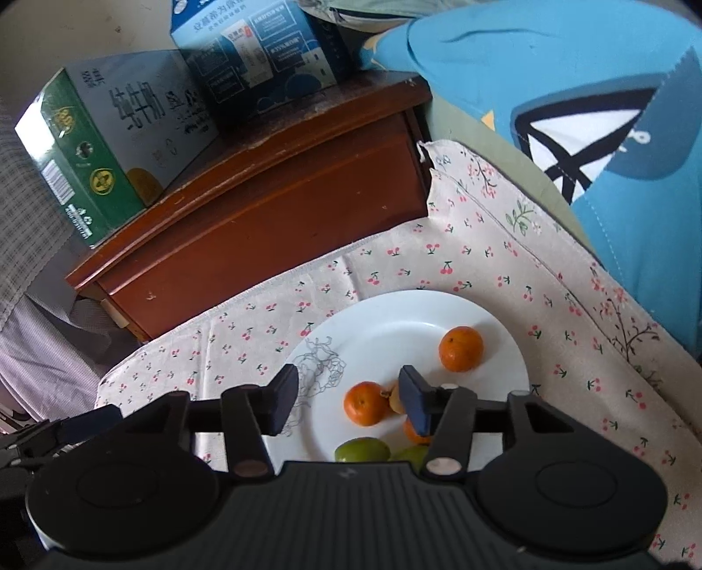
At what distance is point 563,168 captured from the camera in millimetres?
144

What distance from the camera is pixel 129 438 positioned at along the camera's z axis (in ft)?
0.180

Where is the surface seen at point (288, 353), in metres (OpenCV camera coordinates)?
(-0.061, 0.067, 0.311)

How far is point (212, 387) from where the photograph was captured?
312mm

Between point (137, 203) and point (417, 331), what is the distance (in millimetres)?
306

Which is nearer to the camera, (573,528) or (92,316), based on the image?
(573,528)

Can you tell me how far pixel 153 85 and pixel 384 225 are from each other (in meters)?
0.379

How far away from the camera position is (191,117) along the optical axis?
1.393ft

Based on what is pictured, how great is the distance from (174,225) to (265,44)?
1.030 ft

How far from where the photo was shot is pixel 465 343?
21.4 centimetres

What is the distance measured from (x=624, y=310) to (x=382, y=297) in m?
0.207

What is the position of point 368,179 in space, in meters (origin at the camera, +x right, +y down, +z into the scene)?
(0.019, -0.115, 0.343)

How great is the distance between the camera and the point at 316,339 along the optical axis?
0.293 metres

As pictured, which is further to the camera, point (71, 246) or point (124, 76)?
point (71, 246)

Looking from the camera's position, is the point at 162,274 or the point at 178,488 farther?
the point at 162,274

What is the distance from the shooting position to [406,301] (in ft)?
0.942

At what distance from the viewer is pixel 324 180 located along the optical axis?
13.14 inches

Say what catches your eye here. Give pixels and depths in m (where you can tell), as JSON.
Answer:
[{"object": "brownish fruit", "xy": [395, 397]}, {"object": "blue cushion", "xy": [593, 110], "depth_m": 0.103}, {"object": "white plate", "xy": [395, 320], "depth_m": 0.283}, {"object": "cherry-print cloth", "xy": [503, 263], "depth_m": 0.269}]
